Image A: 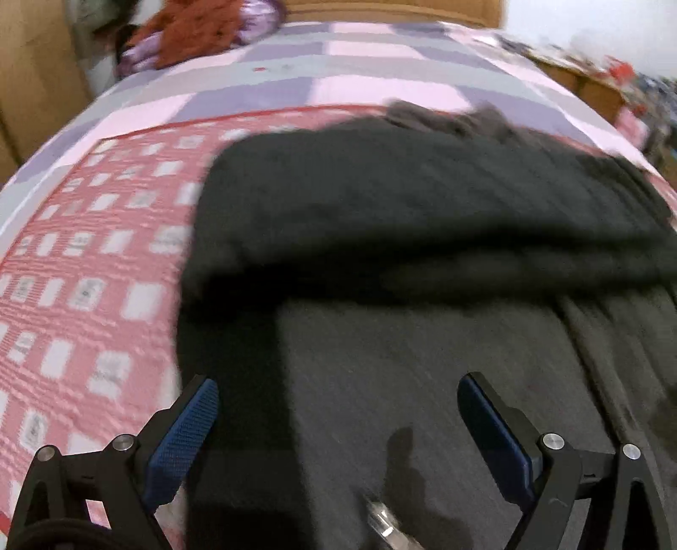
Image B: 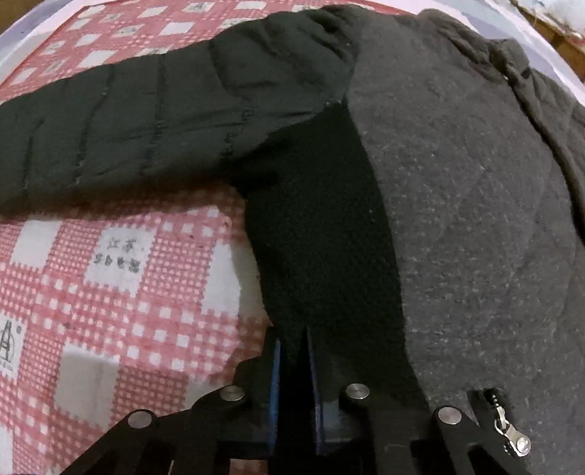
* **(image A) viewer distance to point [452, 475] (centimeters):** 12.0
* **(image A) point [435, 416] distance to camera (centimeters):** 14.5
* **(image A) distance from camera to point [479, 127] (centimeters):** 25.0
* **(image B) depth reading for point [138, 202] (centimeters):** 13.3
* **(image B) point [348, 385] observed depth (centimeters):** 7.0
